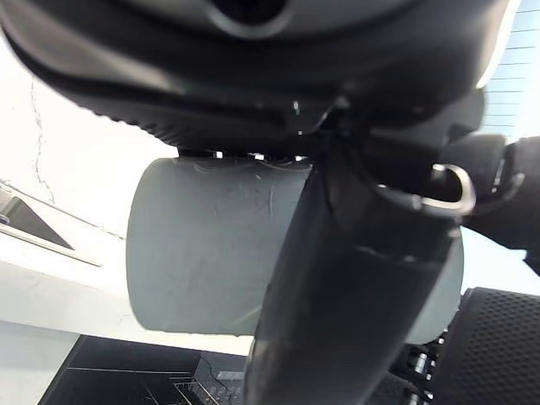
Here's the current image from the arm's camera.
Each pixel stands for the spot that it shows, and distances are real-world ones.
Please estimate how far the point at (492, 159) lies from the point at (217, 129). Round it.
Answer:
Somewhere around 4 inches.
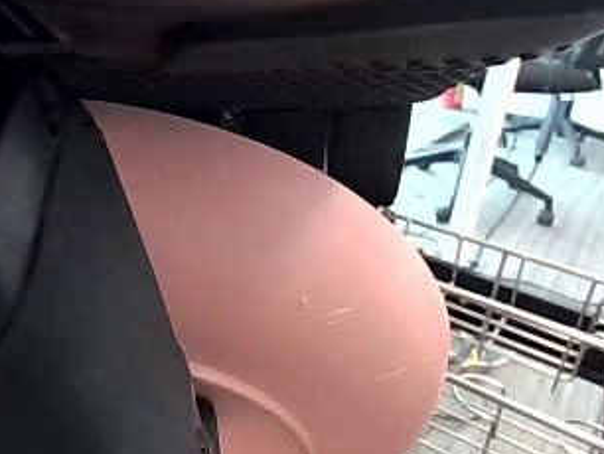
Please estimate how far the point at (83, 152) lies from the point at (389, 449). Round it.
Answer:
Somewhere around 4 inches.
